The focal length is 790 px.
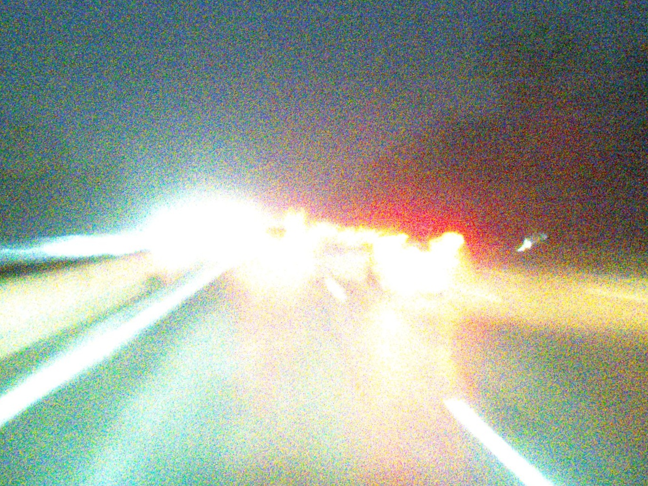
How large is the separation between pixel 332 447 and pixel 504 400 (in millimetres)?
2174

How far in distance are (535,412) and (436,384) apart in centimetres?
134

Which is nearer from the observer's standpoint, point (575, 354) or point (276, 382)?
point (276, 382)

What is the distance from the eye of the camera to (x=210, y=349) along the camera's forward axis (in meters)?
10.2

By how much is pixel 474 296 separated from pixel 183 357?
10123 mm

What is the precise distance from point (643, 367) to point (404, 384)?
3.15 meters

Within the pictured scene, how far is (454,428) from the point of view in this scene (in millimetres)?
6396

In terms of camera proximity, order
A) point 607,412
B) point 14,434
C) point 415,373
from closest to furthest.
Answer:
point 14,434 < point 607,412 < point 415,373

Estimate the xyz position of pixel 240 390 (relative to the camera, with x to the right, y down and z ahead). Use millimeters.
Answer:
(-813, 1364, 7708)

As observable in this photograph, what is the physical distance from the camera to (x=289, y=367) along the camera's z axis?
9.04 meters

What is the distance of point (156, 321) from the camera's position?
1346cm

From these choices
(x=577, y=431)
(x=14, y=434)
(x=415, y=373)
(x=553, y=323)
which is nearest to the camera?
(x=14, y=434)

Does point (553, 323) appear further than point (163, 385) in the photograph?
Yes

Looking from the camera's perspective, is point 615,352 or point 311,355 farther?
point 615,352

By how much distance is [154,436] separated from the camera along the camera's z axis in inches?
237

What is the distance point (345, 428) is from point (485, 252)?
41.6 ft

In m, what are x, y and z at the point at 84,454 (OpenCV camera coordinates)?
(-1.67, 1.40, 5.49)

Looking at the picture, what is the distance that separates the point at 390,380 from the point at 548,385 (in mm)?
1579

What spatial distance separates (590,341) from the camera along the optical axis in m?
11.4

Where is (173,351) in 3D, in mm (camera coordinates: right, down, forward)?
(-1871, 1278, 9799)

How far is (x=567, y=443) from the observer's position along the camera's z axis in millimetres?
5940

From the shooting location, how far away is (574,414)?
22.7 feet

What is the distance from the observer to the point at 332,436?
20.0 feet
